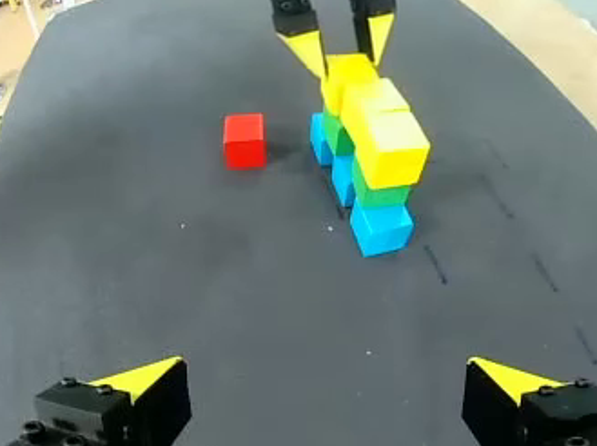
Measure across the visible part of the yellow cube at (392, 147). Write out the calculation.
Real size ≈ 4.0 cm
Endpoints: (388, 114), (397, 186)
Size in the image = √((397 - 388)² + (186 - 114)²) = 73 px
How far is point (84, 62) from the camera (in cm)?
36.5
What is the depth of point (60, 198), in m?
0.258
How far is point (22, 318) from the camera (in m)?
0.201
